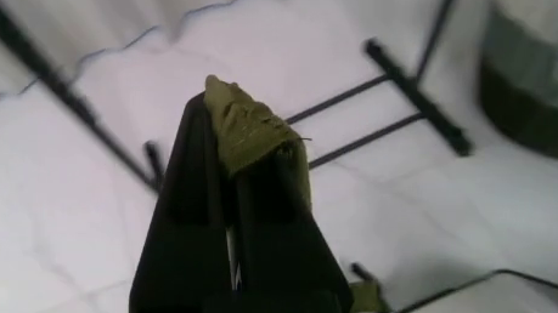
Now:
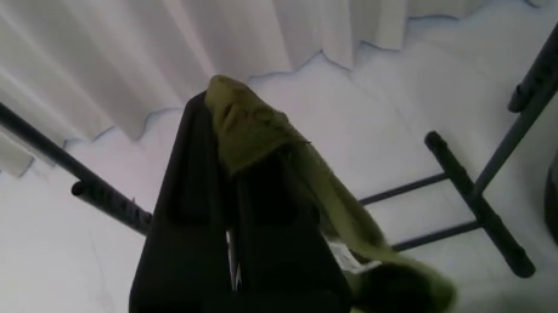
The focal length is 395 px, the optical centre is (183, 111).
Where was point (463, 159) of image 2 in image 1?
[400, 59]
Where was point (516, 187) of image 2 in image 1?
[448, 74]
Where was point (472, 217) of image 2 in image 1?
[413, 111]
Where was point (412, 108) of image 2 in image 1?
[347, 23]
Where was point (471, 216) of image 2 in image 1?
[412, 110]
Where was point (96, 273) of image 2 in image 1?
[30, 226]
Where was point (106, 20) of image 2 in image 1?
out of view
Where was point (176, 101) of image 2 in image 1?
[114, 41]
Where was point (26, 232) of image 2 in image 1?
out of view
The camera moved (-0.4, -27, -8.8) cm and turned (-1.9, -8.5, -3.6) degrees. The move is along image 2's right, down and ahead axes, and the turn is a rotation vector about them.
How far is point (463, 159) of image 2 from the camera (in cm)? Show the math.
In image 1: (400, 59)
Lens distortion: small
Corrected for the turn = (400, 59) rotated by (1.9, 8.5, 3.6) degrees = (489, 57)
Disparity in y = 57 - 159 = -102 px
Pixels from centre = 57 - 111 = -54 px
Depth = (focal length · move down - pixels from centre · move ahead) / disparity = (395 · (-27) - (-54) · (-8.8)) / (-102) = (-10665 - 475.2) / (-102) = -11140.2 / (-102) = 109.2 cm
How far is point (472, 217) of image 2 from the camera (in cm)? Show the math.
In image 1: (413, 111)
Lens distortion: small
Corrected for the turn = (413, 111) rotated by (1.9, 8.5, 3.6) degrees = (499, 115)
Disparity in y = 115 - 217 = -102 px
Pixels from centre = 115 - 111 = 4 px
Depth = (focal length · move down - pixels from centre · move ahead) / disparity = (395 · (-27) - 4 · (-8.8)) / (-102) = (-10665 - (-35.2)) / (-102) = -10629.8 / (-102) = 104.2 cm
